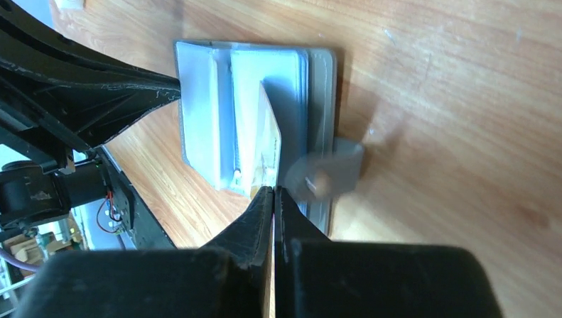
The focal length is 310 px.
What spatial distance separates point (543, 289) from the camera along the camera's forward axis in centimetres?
10.5

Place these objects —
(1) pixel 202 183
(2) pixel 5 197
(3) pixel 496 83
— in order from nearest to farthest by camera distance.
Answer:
(3) pixel 496 83 → (1) pixel 202 183 → (2) pixel 5 197

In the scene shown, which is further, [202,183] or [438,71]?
[202,183]

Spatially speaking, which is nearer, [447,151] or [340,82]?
[447,151]

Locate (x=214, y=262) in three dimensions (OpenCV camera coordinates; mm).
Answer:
(-7, 11, 33)

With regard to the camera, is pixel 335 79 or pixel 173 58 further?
pixel 173 58

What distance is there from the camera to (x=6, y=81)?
151 millimetres

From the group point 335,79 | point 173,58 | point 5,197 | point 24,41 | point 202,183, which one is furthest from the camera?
point 5,197

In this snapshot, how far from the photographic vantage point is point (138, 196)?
415 mm

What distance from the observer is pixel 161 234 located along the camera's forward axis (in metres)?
0.385

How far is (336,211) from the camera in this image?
164 millimetres

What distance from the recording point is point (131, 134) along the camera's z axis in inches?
14.79

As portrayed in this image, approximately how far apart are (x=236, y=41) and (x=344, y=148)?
97mm

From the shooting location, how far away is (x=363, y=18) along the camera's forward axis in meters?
0.125

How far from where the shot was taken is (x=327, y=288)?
0.031m

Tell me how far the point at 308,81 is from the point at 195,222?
0.701 feet

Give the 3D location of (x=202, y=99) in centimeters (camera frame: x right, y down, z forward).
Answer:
(-5.4, -4.1, 20.9)

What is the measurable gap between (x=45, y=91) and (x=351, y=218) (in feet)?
0.612

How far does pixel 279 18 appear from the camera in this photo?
0.156m

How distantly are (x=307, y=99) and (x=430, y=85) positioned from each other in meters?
0.052

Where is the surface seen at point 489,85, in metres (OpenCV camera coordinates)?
(0.068, -0.024, 0.101)

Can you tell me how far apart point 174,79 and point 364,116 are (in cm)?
15.8
